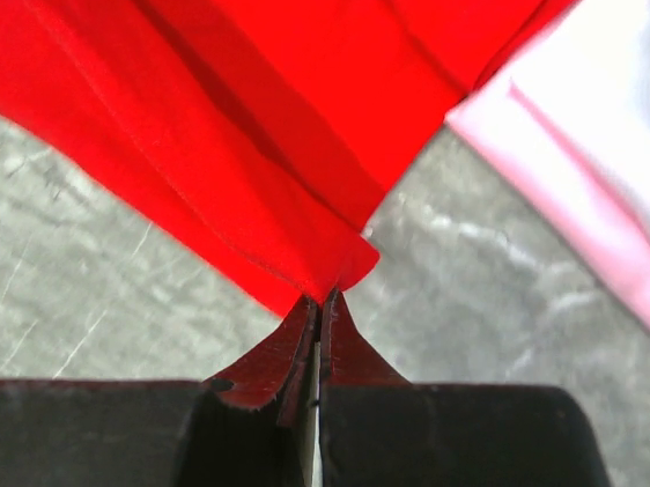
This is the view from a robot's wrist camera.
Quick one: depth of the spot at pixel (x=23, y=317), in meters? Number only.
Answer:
0.218
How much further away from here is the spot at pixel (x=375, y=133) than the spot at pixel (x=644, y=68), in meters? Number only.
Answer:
0.044
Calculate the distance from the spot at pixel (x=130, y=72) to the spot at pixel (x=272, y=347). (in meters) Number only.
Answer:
0.123
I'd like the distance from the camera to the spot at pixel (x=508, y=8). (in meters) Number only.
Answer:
0.141
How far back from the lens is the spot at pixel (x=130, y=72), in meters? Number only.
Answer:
0.164
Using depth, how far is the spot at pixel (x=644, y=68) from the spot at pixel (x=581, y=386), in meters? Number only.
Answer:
0.139
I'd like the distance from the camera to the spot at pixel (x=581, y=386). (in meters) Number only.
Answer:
0.201
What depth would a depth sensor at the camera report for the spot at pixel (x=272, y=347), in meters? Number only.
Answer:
0.096
